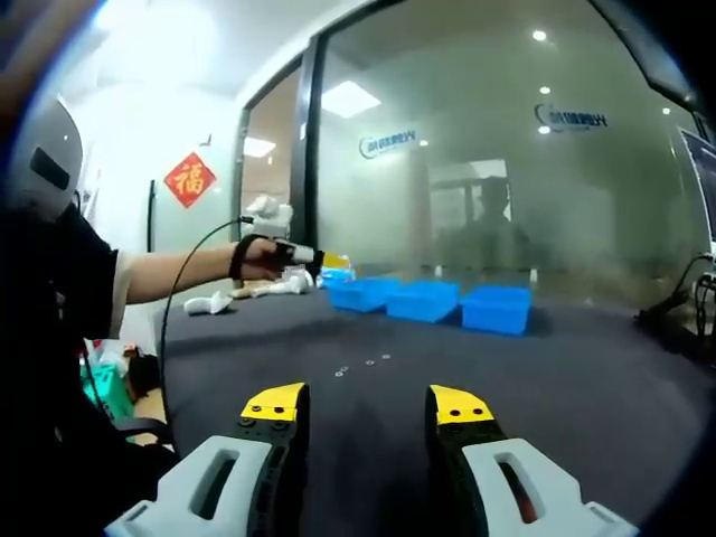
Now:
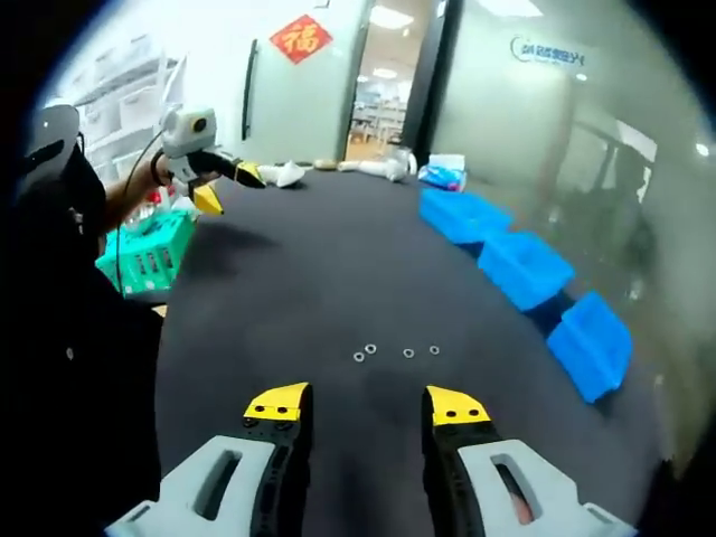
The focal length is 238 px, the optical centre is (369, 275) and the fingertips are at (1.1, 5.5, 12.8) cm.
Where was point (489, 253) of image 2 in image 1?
[393, 301]
